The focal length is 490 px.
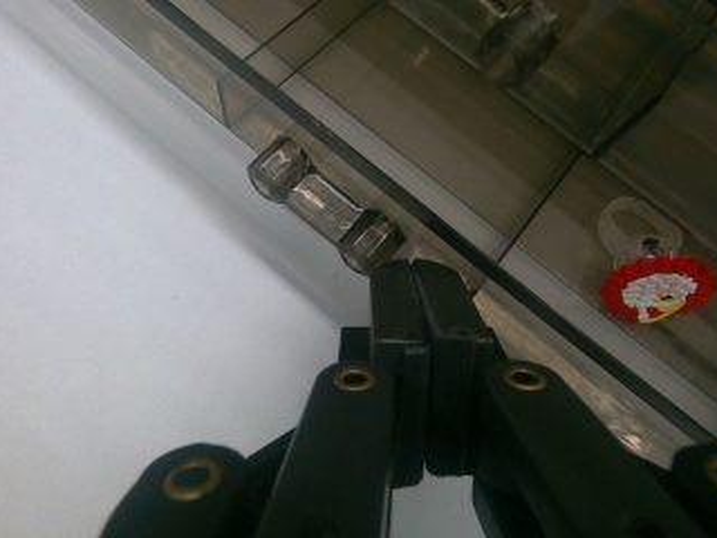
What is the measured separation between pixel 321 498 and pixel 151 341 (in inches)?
2.97

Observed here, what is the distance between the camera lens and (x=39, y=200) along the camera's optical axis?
0.11 meters

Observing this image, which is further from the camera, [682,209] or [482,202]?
[482,202]

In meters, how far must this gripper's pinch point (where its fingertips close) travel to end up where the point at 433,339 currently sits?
0.04

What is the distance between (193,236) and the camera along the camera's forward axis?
115 millimetres

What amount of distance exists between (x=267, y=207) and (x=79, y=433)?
64 mm

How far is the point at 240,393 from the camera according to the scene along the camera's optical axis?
10.6cm

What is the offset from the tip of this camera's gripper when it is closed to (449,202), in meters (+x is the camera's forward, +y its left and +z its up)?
(0.013, -0.015, 0.023)

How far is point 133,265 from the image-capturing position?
0.11m

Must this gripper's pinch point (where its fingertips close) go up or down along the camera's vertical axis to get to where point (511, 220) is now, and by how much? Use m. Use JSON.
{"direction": "up", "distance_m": 0.019}

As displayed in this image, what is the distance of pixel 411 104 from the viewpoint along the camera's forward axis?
0.13 meters

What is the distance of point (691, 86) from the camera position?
0.07 metres

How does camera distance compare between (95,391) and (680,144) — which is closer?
(680,144)

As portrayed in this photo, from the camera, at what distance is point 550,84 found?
0.09 m

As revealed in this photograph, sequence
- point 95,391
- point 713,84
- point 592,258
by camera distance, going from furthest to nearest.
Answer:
point 592,258 > point 95,391 > point 713,84

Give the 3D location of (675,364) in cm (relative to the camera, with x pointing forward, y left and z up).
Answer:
(12.2, -8.0, -2.4)

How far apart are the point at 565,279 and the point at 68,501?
0.12 m

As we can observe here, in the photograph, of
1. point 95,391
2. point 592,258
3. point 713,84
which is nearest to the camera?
point 713,84

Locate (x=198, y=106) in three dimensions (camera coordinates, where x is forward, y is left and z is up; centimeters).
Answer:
(12.6, 4.2, 4.2)

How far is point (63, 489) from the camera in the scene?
9.5 cm

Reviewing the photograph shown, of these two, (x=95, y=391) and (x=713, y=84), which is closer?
(x=713, y=84)

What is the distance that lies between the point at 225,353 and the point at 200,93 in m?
0.07

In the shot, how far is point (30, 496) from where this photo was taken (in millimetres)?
94

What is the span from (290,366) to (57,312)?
0.171 ft

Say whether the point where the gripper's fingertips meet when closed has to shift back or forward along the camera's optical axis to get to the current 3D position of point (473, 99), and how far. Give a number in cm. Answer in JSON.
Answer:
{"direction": "forward", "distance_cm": 2.3}

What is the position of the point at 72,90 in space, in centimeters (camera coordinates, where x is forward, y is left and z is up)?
(12.2, 7.2, 4.5)
